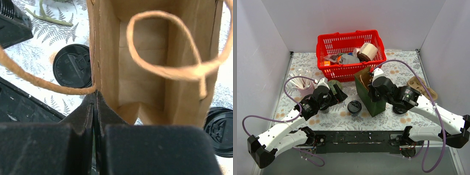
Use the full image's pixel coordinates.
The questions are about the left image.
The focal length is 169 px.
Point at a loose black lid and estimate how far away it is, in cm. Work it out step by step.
Pixel: (220, 125)
Opposite edges: (218, 106), (218, 155)
Apparent size = 155 - 106 = 49 px
True size ≈ 9.4 cm
Depth = focal length * true size / apparent size = 169 * 9.4 / 49 = 32.4 cm
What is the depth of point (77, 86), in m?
0.302
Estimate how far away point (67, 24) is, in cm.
41.3
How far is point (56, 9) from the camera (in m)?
0.423
